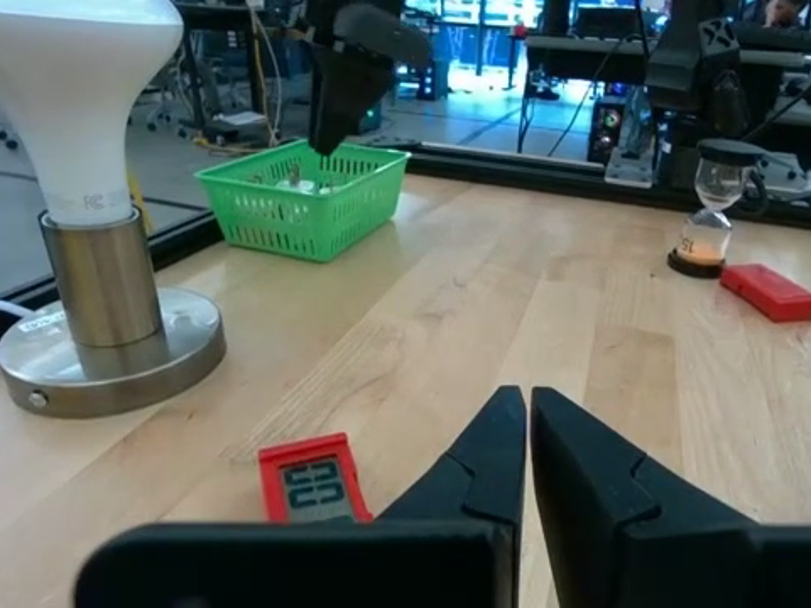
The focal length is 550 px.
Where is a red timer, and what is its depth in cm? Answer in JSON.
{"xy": [308, 466], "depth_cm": 21.0}
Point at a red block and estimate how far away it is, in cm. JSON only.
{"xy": [778, 296], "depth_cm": 36.6}
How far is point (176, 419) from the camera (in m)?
0.25
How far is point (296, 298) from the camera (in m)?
0.36
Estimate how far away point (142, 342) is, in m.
0.27
